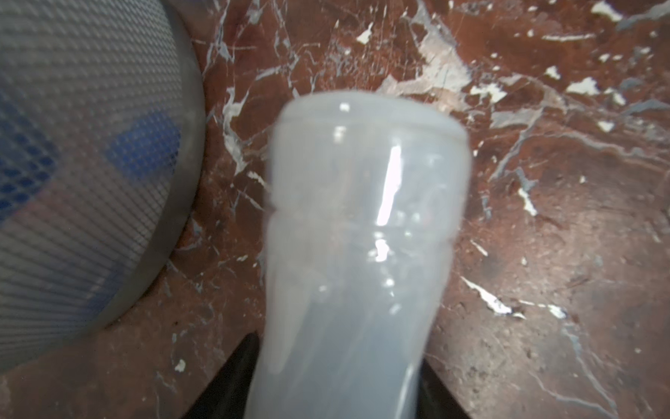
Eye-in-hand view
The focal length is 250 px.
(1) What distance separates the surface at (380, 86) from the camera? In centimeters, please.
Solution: ~11.2 cm
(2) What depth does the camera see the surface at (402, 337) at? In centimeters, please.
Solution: ~9.1 cm
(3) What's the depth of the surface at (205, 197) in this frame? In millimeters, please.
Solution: ~126 mm
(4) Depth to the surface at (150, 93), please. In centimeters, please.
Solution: ~9.6 cm
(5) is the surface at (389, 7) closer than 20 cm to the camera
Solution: yep
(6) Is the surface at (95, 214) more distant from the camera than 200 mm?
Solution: nope
